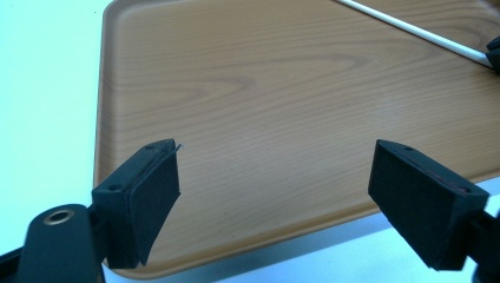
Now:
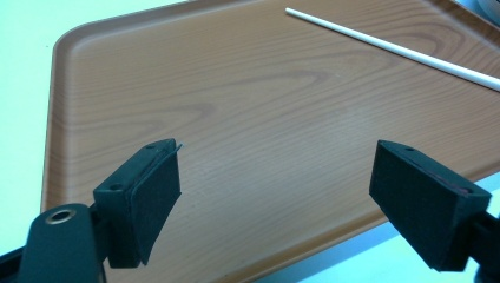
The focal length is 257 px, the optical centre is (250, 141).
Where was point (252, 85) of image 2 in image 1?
[292, 64]
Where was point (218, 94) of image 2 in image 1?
[258, 70]
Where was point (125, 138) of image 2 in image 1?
[169, 102]
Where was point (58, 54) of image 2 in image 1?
[107, 21]
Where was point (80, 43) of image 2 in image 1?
[127, 11]
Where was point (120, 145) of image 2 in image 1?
[165, 108]
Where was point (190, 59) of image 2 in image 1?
[232, 34]
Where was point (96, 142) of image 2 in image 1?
[142, 103]
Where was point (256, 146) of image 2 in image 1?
[293, 121]
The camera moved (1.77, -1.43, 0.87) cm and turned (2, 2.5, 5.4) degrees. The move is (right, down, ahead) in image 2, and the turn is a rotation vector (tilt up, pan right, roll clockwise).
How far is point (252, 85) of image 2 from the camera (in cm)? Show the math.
In image 1: (292, 64)
Lens distortion: small
Without the rotation = (292, 64) rotated by (-2, -2.5, -5.4) degrees = (273, 71)
Parallax in x = 273 − 252 = 21 px
Pixels from centre = 273 − 250 = 23 px
Depth = (focal length × move right − pixels from centre × move ahead) / parallax = (257 × 1.77 − 23 × 0.87) / 21 = (454.89 − 20.01) / 21 = 434.88 / 21 = 20.7 cm
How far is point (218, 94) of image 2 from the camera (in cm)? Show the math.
In image 1: (258, 70)
Lens distortion: small
Without the rotation = (258, 70) rotated by (-2, -2.5, -5.4) degrees = (241, 80)
Parallax in x = 241 − 218 = 23 px
Pixels from centre = 241 − 250 = -9 px
Depth = (focal length × move right − pixels from centre × move ahead) / parallax = (257 × 1.77 − (-9) × 0.87) / 23 = (454.89 − (-7.83)) / 23 = 462.72 / 23 = 20.1 cm
